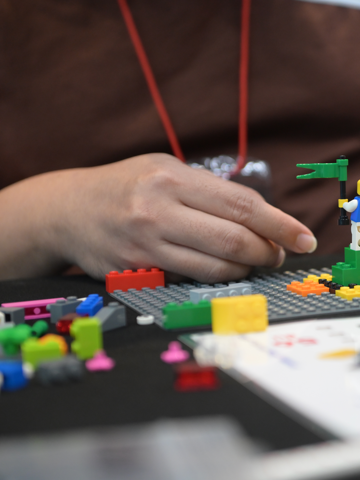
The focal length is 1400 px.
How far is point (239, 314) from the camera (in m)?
0.664
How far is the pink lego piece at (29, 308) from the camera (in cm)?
72.3
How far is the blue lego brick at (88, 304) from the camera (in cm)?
70.5
